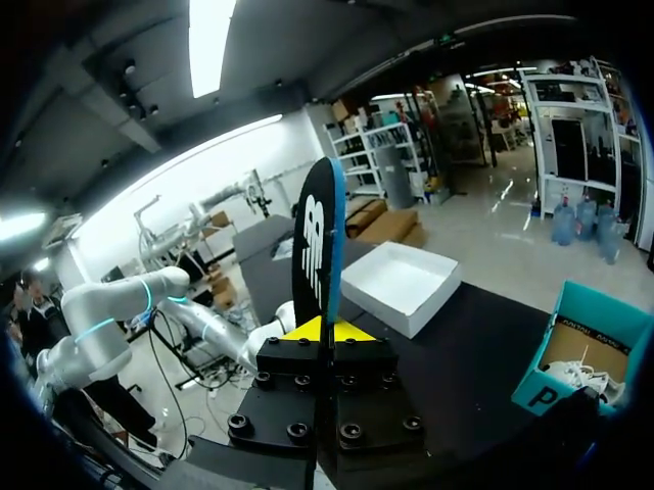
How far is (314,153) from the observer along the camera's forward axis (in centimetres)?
502.6

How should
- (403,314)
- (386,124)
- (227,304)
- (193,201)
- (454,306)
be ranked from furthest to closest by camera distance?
1. (386,124)
2. (227,304)
3. (193,201)
4. (454,306)
5. (403,314)

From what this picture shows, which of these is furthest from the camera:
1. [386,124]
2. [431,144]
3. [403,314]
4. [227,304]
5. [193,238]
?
[386,124]

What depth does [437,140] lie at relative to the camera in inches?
117.21

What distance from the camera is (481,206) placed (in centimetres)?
259.8

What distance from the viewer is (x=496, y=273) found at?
150.5 cm

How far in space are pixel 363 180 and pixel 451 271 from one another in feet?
16.261

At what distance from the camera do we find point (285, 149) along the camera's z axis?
4.706 m

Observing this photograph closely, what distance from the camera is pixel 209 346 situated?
1.553 metres

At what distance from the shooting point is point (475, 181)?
3523 mm

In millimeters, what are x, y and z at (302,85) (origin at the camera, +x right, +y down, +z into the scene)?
(-656, -3952, 4447)

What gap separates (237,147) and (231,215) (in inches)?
61.20

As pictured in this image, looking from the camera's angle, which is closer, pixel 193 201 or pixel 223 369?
pixel 193 201

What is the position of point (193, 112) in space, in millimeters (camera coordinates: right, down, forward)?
(-2887, -2735, 3358)

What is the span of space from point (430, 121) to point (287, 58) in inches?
115.34

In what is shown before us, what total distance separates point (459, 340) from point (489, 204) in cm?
301.8

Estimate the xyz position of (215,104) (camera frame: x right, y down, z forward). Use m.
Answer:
(-2.484, -2.976, 3.565)

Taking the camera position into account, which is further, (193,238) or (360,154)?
(360,154)

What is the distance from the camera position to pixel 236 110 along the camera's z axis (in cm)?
394.2

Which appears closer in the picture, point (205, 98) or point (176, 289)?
point (176, 289)

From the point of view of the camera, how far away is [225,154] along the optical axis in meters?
4.141

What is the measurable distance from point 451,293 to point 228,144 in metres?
4.953

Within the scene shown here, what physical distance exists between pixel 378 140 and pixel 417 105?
1.092 m
